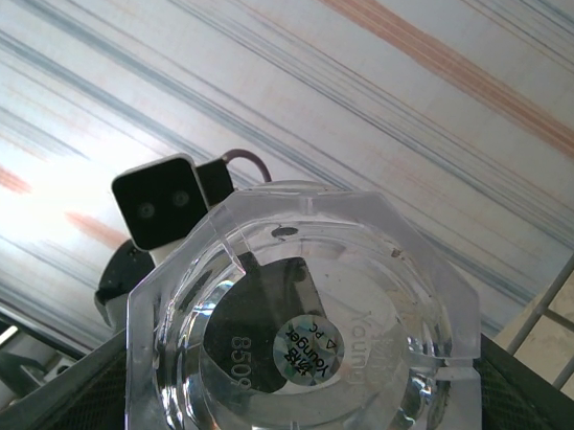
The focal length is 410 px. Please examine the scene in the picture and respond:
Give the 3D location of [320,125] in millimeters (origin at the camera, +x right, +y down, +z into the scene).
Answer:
(49, -132, 600)

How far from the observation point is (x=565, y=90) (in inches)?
20.83

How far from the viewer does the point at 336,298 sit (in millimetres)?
80

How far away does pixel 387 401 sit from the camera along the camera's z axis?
0.08m

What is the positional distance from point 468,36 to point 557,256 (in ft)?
1.18

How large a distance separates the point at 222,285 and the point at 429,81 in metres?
0.55

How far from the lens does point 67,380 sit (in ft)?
0.22

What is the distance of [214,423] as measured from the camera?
7.8 cm

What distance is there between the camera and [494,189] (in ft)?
1.95

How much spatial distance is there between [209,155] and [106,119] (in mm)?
172

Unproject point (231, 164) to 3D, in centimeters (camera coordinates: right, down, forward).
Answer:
(-8.6, -7.8, 64.4)

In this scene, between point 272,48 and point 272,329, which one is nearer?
point 272,329

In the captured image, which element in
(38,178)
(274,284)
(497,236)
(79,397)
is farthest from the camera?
(38,178)

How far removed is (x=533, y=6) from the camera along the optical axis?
49.8 cm

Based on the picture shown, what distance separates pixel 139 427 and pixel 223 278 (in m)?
0.03

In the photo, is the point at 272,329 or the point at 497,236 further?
the point at 497,236

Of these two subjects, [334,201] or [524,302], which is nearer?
[334,201]

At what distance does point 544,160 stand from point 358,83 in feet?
0.94

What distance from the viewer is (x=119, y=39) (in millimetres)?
594

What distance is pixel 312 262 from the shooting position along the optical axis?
0.268 ft

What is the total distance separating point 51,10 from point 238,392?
0.69 metres

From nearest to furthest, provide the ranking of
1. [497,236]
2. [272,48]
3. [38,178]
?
[272,48] → [497,236] → [38,178]

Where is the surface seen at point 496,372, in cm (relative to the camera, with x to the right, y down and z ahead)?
(3.6, 2.8, 7.1)
